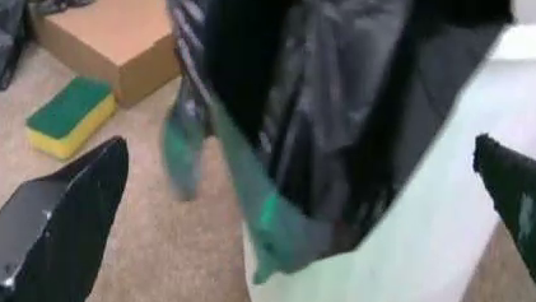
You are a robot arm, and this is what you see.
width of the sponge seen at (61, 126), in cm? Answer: ~7.3cm
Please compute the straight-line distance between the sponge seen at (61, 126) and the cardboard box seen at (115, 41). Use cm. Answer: ~13.9cm
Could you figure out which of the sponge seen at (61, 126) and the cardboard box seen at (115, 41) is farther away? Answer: the cardboard box
